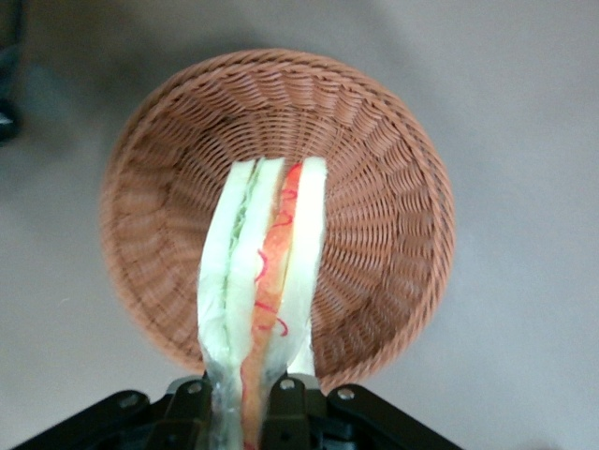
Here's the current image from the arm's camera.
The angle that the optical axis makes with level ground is 76°.
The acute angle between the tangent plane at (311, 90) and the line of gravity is 29°.
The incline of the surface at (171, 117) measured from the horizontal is 58°.
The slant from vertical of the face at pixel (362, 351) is 24°.
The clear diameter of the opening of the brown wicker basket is 270 mm.
